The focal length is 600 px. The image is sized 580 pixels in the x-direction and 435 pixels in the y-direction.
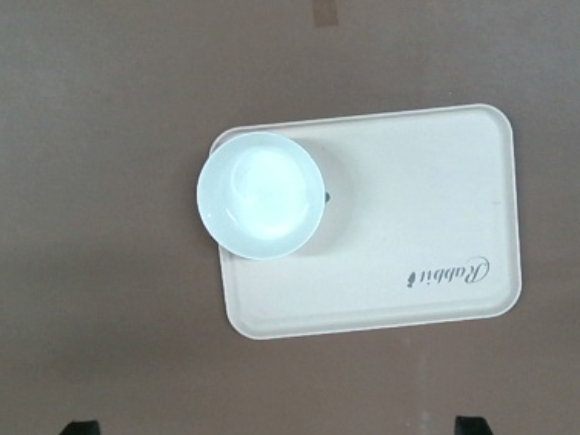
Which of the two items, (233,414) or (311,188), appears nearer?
(311,188)

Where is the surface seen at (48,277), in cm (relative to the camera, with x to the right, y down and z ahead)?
(-25.1, 6.2, 63.4)

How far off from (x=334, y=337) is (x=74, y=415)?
0.29 m

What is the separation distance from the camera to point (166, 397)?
0.65m

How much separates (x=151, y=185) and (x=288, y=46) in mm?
197

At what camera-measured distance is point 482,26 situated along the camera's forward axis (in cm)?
57.9

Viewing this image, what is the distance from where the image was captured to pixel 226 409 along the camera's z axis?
64.6 centimetres

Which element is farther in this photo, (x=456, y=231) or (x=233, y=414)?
(x=233, y=414)

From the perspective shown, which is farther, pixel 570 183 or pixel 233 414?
pixel 233 414

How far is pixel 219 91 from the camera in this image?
59.9 cm

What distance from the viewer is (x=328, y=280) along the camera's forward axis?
0.62 metres

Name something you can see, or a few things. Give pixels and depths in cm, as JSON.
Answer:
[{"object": "bowl", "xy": [263, 194], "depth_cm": 59.5}, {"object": "tray", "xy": [437, 215], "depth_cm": 60.6}]

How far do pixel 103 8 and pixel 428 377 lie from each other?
0.50 metres

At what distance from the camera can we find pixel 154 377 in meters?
0.64

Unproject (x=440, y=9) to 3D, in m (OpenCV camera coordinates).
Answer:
(0.150, -0.206, 0.578)

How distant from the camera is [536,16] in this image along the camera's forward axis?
575 mm

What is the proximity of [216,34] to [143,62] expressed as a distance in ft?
0.25

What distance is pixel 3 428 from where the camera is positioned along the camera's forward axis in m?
0.66
